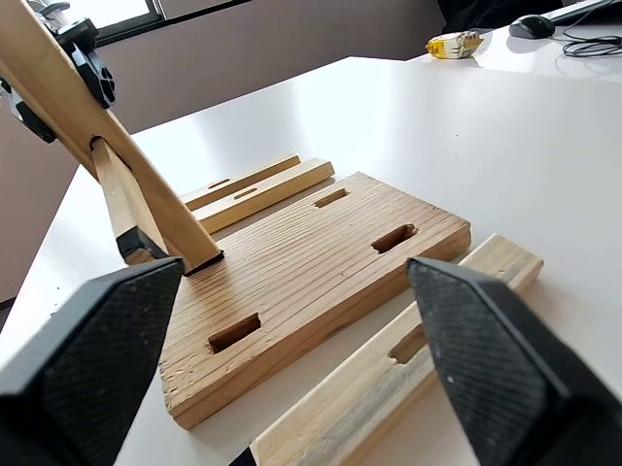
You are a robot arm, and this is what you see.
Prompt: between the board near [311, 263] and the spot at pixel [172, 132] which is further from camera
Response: the spot at pixel [172, 132]

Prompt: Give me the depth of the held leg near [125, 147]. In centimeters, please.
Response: roughly 20.6 cm

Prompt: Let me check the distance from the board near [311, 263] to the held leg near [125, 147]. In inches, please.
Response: roughly 6.1 in

